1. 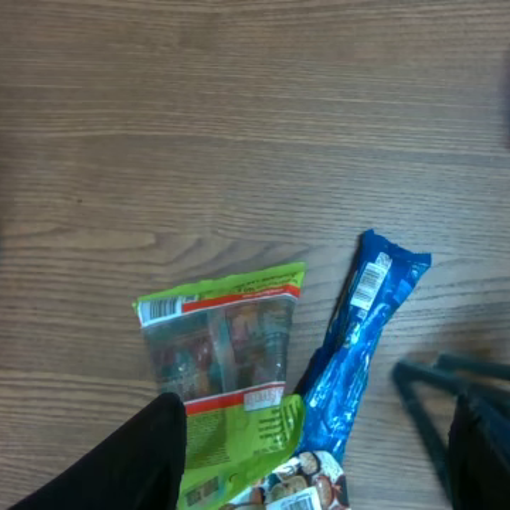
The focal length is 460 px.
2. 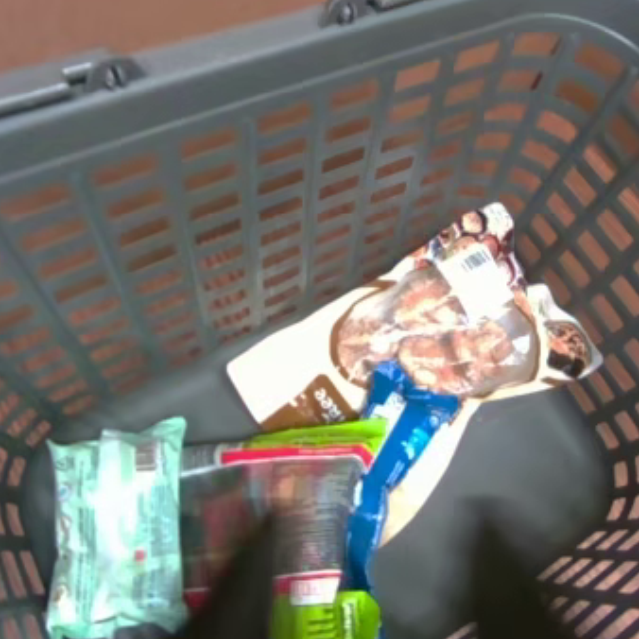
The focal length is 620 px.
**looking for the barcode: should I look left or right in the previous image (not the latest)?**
right

